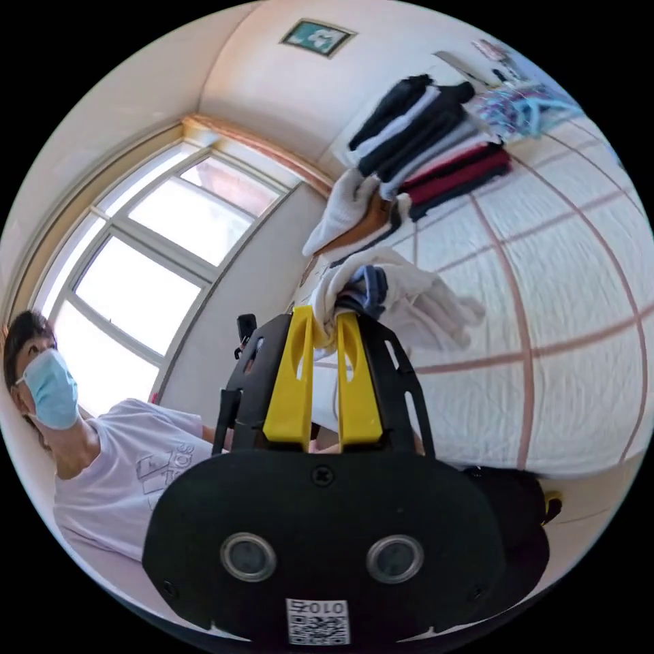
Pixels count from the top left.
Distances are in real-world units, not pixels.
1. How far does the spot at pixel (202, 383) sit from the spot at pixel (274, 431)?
1253 mm.
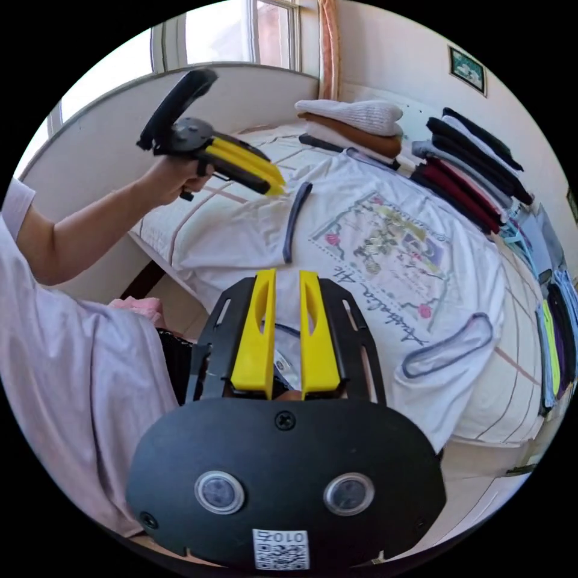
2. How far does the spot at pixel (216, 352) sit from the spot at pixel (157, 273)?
1247 mm.
